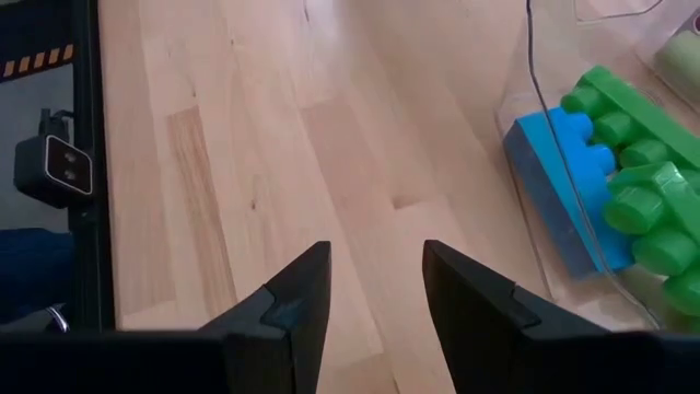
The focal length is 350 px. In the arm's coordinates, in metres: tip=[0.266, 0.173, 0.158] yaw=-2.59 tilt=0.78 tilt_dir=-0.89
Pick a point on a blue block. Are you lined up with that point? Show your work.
Blue block: at (531, 143)
Spot straight below the gripper: (395, 312)
Error right in the image ≈ 0.111 m
Error up in the image ≈ 0.119 m
Image right, in the arm's axes = (cos(yaw), sin(yaw)) = (cos(-2.59), sin(-2.59)) = (-0.852, -0.524)
Image up, in the arm's axes = (-sin(yaw), cos(yaw)) = (0.524, -0.852)
Move = error right · image right + error up · image up = 0.111 · (-0.852, -0.524) + 0.119 · (0.524, -0.852) = (-0.032, -0.160) m
New position = tip + move = (0.266, 0.173) + (-0.032, -0.160) = (0.234, 0.013) m
Length of the move = √((-0.032)² + (-0.160)²) = 0.163 m
Lined up (within 0.02 m)? 0.163 ≥ 0.02, so no
